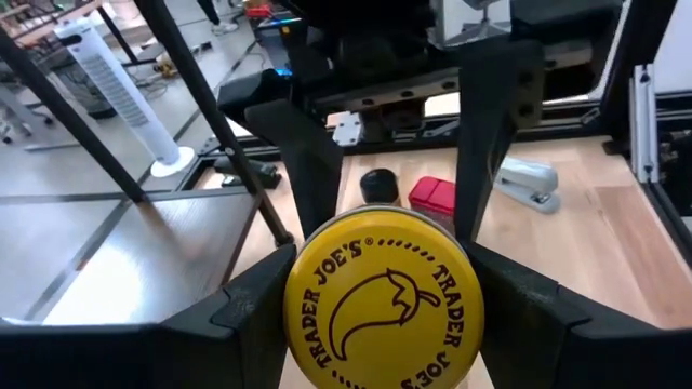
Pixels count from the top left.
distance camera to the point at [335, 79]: 17.4 centimeters
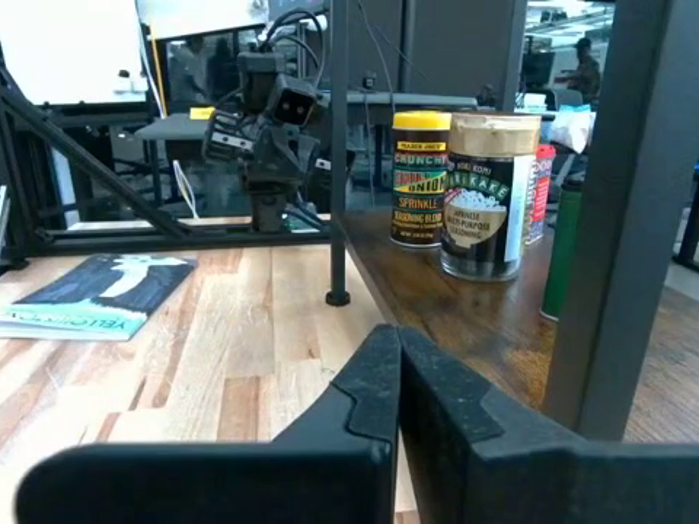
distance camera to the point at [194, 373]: 42.3 centimeters
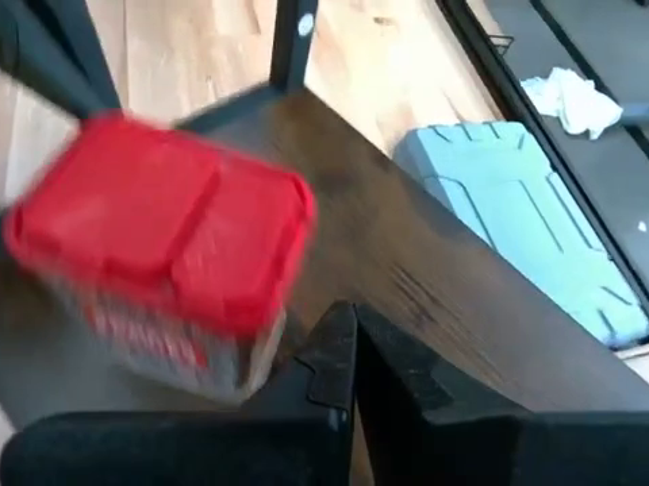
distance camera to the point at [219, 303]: 8.9 centimeters
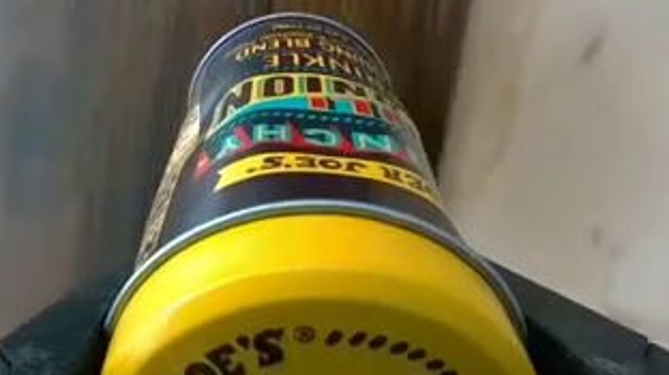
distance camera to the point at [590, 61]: 26.3 centimeters
